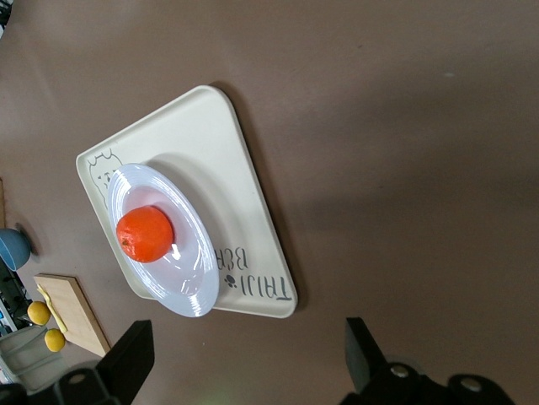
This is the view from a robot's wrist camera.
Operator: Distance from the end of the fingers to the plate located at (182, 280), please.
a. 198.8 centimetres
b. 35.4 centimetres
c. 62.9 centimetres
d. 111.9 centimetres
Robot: b
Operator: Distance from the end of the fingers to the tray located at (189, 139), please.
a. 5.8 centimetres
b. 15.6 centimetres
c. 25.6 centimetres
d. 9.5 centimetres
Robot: c
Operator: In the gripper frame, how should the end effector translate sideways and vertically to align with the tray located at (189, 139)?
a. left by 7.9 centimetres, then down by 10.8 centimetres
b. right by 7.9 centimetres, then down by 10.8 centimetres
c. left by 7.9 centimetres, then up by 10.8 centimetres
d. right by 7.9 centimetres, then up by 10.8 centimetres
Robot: c
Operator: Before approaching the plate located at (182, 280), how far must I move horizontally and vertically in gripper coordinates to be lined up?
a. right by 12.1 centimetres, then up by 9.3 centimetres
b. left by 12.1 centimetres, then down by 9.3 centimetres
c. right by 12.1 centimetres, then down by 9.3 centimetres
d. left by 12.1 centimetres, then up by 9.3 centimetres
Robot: b
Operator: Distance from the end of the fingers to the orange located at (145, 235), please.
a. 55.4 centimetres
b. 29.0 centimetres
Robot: b
